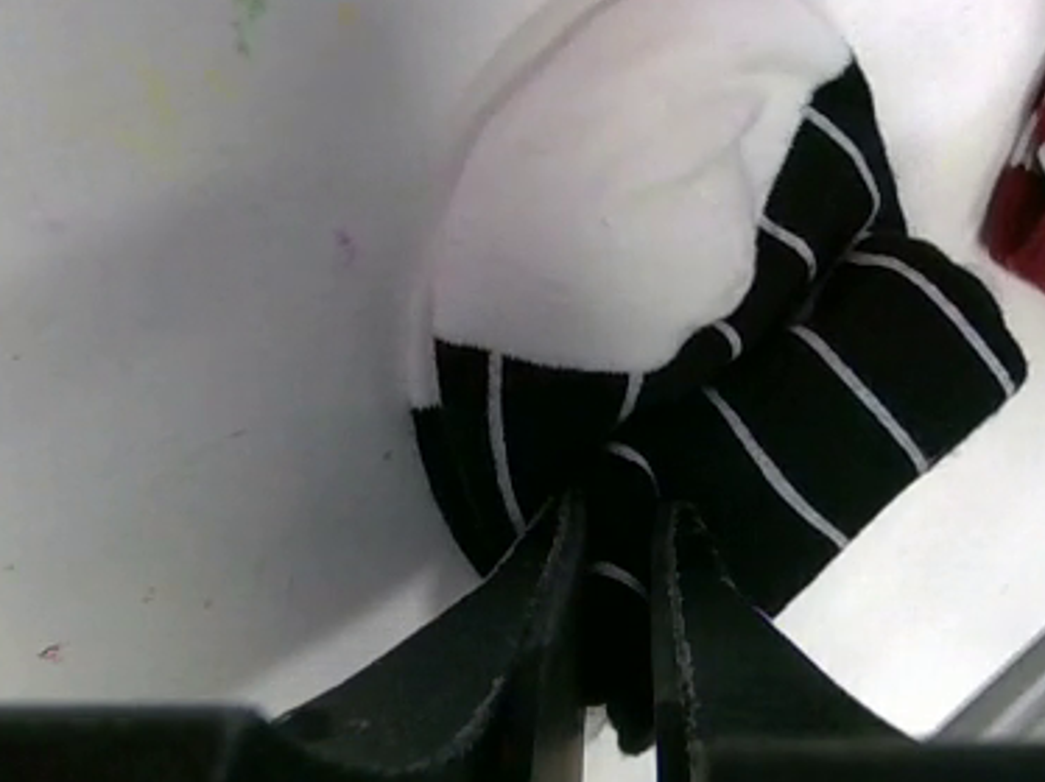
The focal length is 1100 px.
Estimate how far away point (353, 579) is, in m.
0.149
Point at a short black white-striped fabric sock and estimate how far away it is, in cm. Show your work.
Location: (683, 300)
Edge pixels: (452, 531), (875, 129)
Apparent size = sqrt((875 - 452)^2 + (531 - 129)^2) = 584 px
Real size ≈ 8.3 cm
Depth = focal length * real size / apparent size = 1100 * 8.3 / 584 = 15.6 cm
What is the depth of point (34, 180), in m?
0.108
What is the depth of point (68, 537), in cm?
12.3
